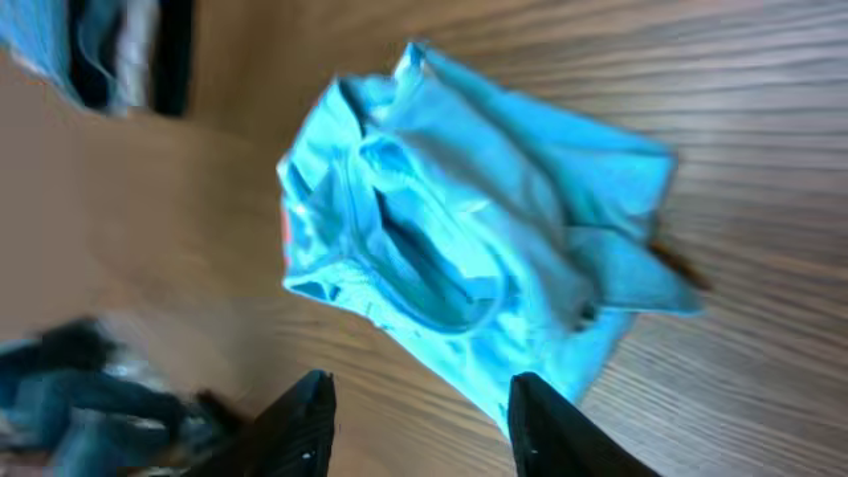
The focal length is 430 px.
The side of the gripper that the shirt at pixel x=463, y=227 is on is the right.
